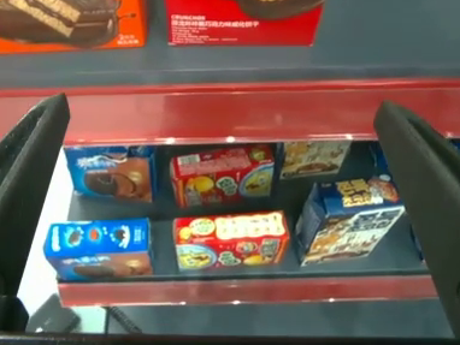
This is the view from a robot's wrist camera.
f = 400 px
The camera sees the red box seen at (242, 238) at a depth of 49 centimeters.
The longest visible dimension of the red box seen at (242, 238) is 14 centimeters.
